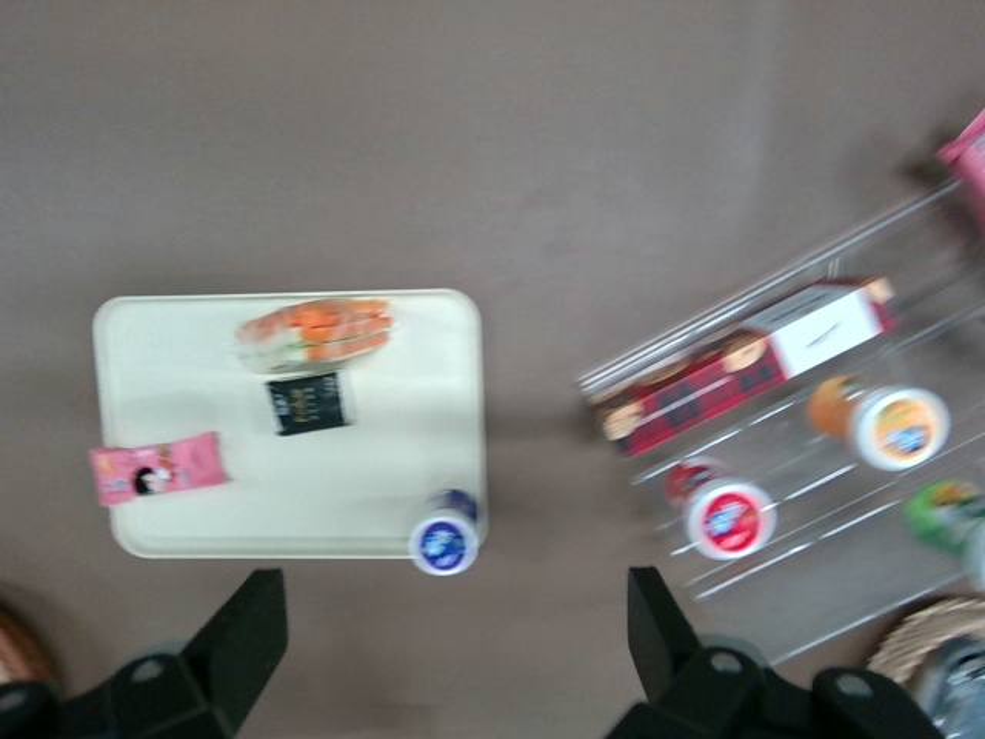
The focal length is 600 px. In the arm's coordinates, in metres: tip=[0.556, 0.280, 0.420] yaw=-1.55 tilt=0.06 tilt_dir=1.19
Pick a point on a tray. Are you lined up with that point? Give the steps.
Tray: pixel (424, 402)
Going straight down, the gripper lands at: (517, 379)
Gap right in the picture ≈ -0.091 m
Gap up in the picture ≈ -0.021 m
Picture right, in the arm's axes = (cos(yaw), sin(yaw)) = (cos(-1.55), sin(-1.55)) = (0.021, -1.000)
Picture up, in the arm's axes = (-sin(yaw), cos(yaw)) = (1.000, 0.021)
Move = gap right × picture right + gap up × picture up = -0.091 × (0.021, -1.000) + (-0.021) × (1.000, 0.021) = (-0.023, 0.091) m
Goal = tip + move = (0.556, 0.280) + (-0.023, 0.091) = (0.533, 0.371) m
Distance to move = √((-0.023)² + 0.091²) = 0.094 m
Lined up (within 0.02 m)? 0.094 ≥ 0.02, so no
